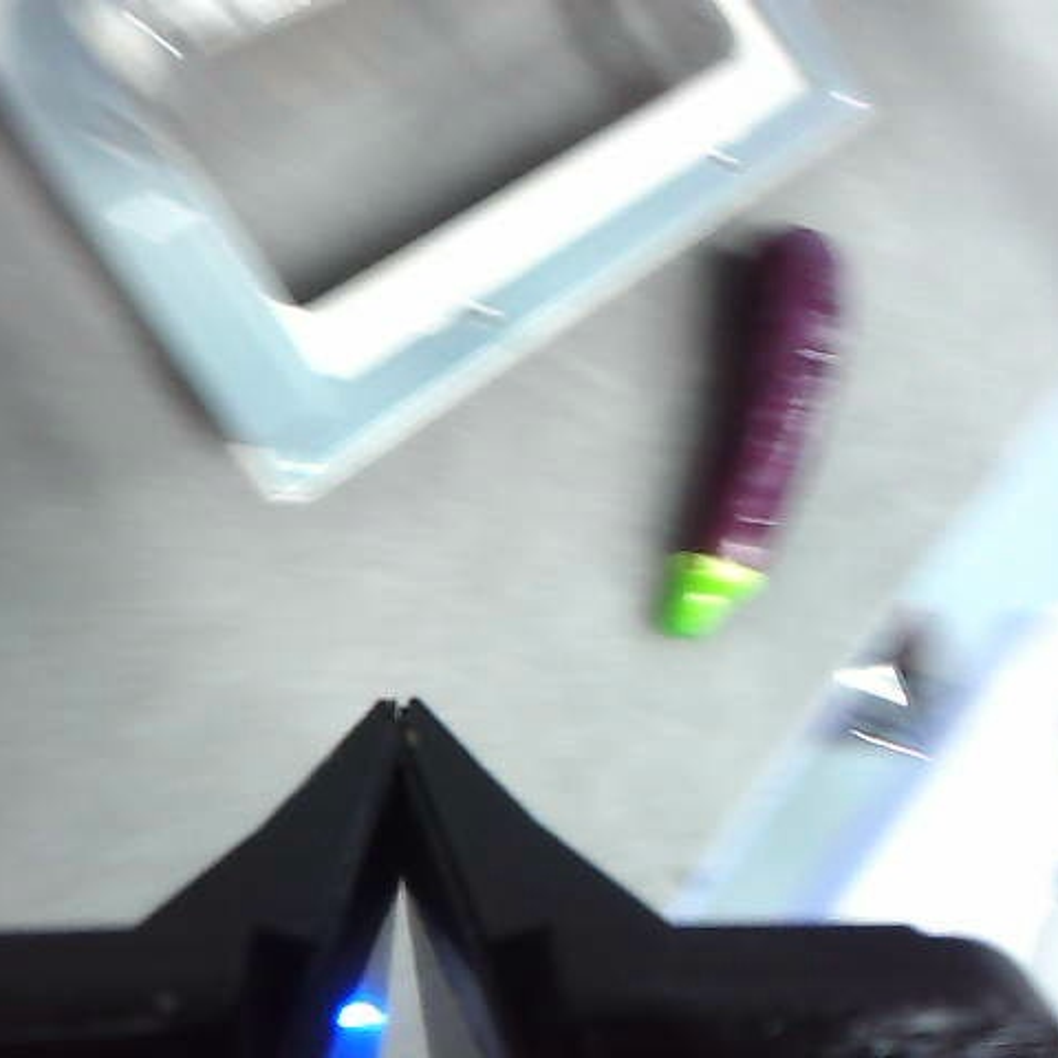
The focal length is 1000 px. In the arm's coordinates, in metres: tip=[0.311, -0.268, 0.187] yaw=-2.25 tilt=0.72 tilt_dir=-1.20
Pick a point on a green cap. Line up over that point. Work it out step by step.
Green cap: at (706, 596)
Going straight down, the gripper lands at: (158, 780)
Offset right in the picture ≈ 0.180 m
Offset up in the picture ≈ 0.060 m
Picture right, in the arm's axes = (cos(yaw), sin(yaw)) = (cos(-2.25), sin(-2.25)) = (-0.628, -0.778)
Picture up, in the arm's axes = (-sin(yaw), cos(yaw)) = (0.778, -0.628)
Move = offset right · picture right + offset up · picture up = 0.180 · (-0.628, -0.778) + 0.060 · (0.778, -0.628) = (-0.066, -0.178) m
Target = tip + move = (0.311, -0.268) + (-0.066, -0.178) = (0.245, -0.446) m
Distance to move = √((-0.066)² + (-0.178)²) = 0.190 m
Lined up already (within 0.02 m)? 0.190 ≥ 0.02, so no
